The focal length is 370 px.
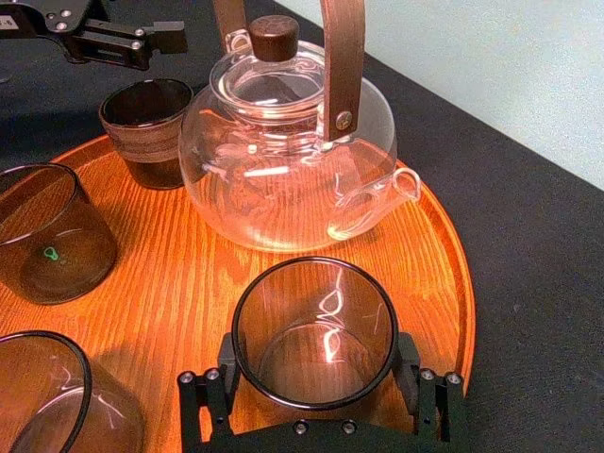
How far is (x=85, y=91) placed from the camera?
0.424 metres

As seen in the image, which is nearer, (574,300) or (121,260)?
(574,300)

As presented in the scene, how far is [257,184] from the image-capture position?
8.11 inches

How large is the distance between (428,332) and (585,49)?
23.2 cm

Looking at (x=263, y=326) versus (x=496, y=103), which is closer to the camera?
(x=263, y=326)

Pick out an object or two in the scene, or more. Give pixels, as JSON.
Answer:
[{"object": "glass", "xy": [314, 330]}]

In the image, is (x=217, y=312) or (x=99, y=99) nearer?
(x=217, y=312)

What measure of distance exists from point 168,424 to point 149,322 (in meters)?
0.062

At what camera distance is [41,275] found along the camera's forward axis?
210mm

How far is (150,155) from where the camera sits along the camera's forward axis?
0.268 m

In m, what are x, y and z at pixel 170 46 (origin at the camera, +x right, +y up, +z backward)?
(-0.089, 0.123, -0.244)

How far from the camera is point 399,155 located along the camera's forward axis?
32.2 centimetres

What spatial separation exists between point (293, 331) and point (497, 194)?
0.642 feet

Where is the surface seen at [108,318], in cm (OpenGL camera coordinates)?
(-11.9, -5.2, -22.4)

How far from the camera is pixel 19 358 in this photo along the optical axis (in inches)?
6.32

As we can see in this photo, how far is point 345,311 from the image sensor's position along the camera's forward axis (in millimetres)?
190

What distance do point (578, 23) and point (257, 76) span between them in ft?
0.758

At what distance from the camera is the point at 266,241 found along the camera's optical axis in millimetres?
227
